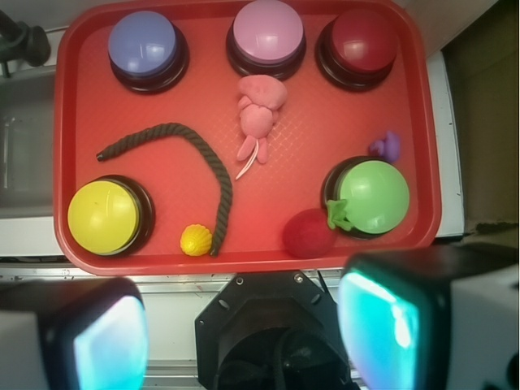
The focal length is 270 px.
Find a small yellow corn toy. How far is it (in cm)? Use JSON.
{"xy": [196, 239], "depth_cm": 25.5}
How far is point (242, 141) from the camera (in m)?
0.281
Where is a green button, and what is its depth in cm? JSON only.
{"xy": [372, 196], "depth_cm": 24.9}
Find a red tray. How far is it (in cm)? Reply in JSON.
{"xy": [81, 253], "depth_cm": 26.7}
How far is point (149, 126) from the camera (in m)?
0.281
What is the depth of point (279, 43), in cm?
25.5
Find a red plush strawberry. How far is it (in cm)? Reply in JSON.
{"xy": [310, 232], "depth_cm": 24.0}
